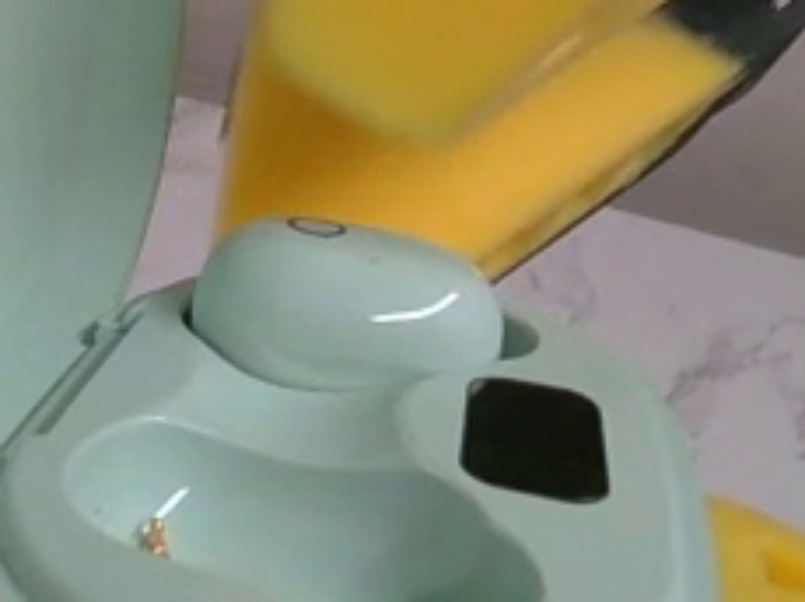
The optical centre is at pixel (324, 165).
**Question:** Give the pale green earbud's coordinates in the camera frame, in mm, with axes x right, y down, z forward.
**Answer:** -1, 9, 88

